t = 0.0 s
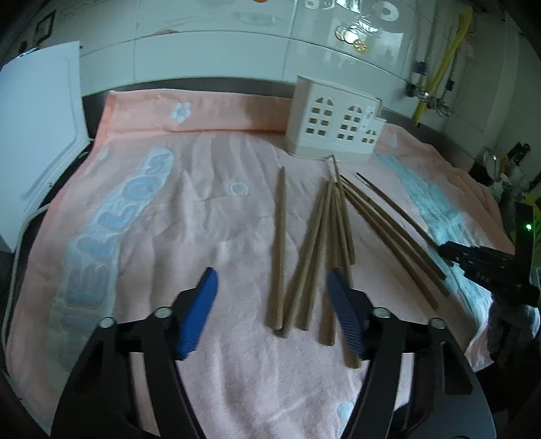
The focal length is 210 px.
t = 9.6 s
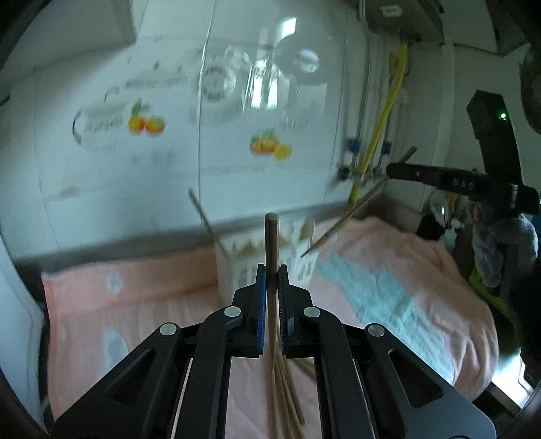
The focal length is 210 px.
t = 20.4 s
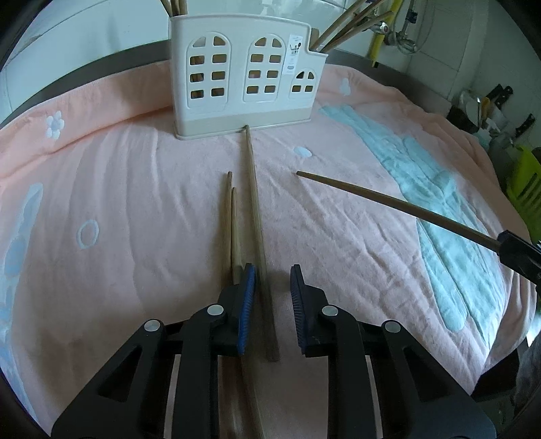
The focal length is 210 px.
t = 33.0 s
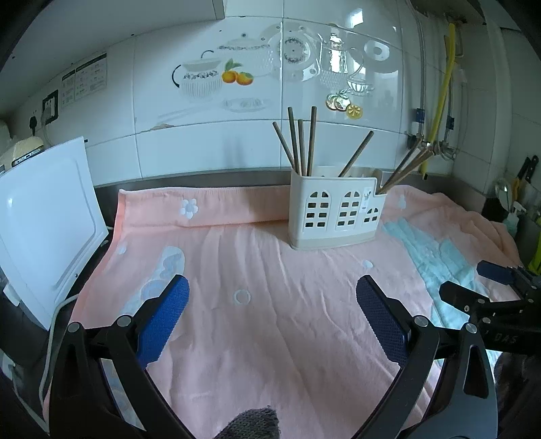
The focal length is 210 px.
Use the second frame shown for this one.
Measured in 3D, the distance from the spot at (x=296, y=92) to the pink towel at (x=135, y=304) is 54.1 cm.
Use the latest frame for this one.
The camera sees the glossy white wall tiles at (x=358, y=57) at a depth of 35.0 cm.
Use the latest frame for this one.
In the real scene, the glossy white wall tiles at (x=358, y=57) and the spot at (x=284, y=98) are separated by 22.1 cm, point to point.
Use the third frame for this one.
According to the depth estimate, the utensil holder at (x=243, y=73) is 17.9 cm from the camera.
